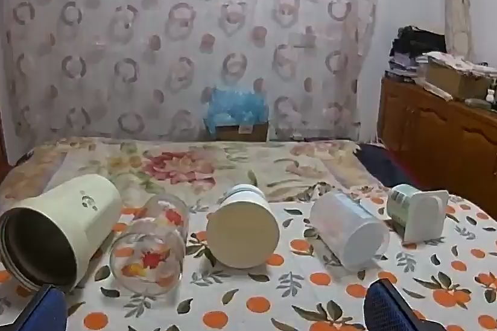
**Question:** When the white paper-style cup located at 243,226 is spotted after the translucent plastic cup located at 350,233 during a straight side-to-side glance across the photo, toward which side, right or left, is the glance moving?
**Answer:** left

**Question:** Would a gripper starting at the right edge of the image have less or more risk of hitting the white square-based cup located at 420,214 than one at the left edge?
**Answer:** more

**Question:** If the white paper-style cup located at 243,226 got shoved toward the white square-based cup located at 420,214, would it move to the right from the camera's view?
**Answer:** yes

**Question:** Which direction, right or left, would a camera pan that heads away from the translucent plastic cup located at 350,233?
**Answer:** left

